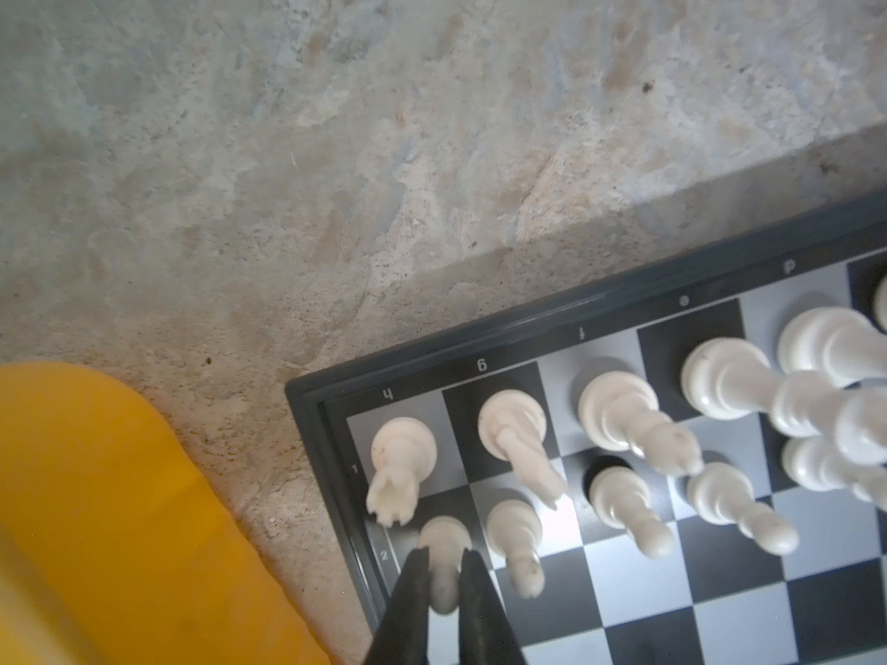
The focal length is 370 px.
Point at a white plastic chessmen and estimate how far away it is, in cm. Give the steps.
Pixel: (625, 421)
Opposite edges: (592, 380), (676, 475)
Size in pixels = √((676 - 592)² + (475 - 380)²) = 127 px
Physical size ≈ 2.9 cm
Depth = focal length × physical size / size in pixels = 370 × 2.9 / 127 = 8.4 cm
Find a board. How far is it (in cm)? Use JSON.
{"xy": [876, 594], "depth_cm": 11.0}
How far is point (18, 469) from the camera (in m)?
0.075
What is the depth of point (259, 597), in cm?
11.9
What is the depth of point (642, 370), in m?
0.101
